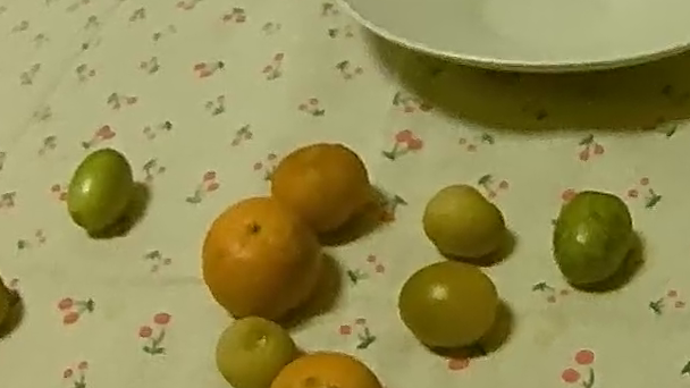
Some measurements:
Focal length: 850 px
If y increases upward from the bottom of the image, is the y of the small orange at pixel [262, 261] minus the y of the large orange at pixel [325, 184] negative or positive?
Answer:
negative
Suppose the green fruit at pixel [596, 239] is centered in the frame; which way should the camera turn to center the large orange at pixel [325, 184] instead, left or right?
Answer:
left
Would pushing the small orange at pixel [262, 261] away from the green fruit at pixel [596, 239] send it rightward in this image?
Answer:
no
